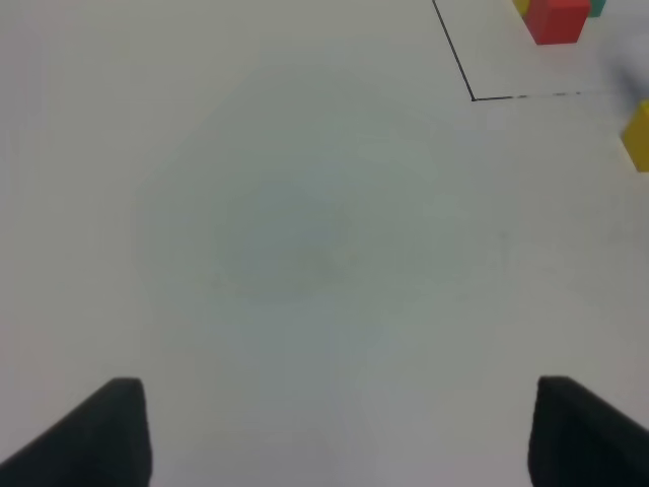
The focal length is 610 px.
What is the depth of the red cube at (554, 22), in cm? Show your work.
True size ≈ 5.5 cm
Edge pixels: (525, 22), (584, 22)
Size in the image = 584 − 525 = 59 px
Distance = focal length × true size / size in the image = 610 × 5.5 / 59 = 56.9 cm
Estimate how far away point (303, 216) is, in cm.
45.2
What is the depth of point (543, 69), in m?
0.566
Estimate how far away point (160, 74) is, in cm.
54.5
